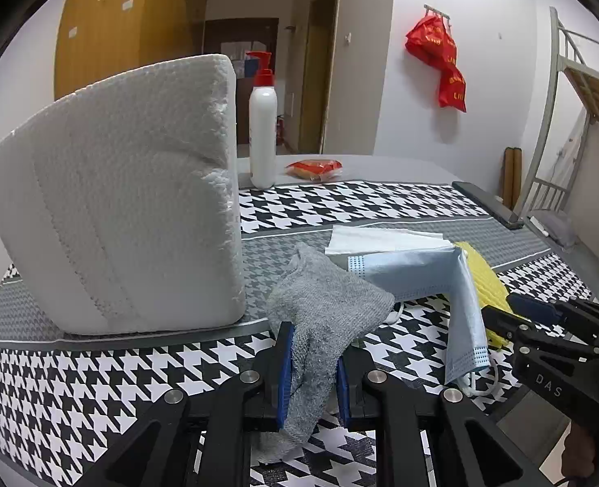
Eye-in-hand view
Operator: Guess how far the white pump bottle @ 263,127 is from the lens. (in centimeters)
Robot: 30.0 cm or so.
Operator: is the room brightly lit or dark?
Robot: the room is brightly lit.
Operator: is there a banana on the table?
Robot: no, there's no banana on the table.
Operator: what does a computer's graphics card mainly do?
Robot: it processes and renders the images shown on the screen.
Operator: Can you measure the white pump bottle @ 263,127 to the pale blue face mask @ 432,273? (in centimeters)
Robot: Best guess: 26.3 cm.
Operator: please estimate depth for the grey sock @ 322,306
(in centimeters)
Robot: The depth is 11.9 cm.
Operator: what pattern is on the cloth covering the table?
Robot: it has a black and white houndstooth pattern with grey bands.
